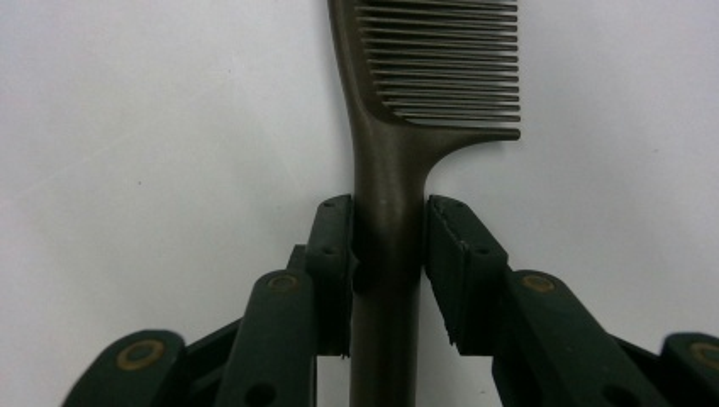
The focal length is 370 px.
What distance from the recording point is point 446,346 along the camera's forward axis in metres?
0.115

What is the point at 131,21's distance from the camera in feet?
0.337

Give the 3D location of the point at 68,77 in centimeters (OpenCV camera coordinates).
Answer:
(-8.3, -3.6, 10.5)

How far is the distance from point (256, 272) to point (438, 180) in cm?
6.1

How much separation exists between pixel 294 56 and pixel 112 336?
10.3cm

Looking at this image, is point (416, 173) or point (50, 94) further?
point (50, 94)

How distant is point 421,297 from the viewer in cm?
9.9

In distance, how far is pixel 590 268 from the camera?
11.1 centimetres

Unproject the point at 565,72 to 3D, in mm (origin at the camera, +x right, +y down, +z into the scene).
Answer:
(59, -37, 104)

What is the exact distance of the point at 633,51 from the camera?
0.339ft

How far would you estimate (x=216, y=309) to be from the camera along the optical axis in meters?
0.114

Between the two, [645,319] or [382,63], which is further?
[645,319]

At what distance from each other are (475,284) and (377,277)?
2.4 cm

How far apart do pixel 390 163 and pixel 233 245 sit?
58 millimetres

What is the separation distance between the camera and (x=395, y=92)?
0.083 m

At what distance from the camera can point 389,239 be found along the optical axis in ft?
0.274

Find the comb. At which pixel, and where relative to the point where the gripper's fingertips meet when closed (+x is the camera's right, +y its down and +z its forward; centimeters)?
(399, 170), offset (0.0, -1.4, -3.0)
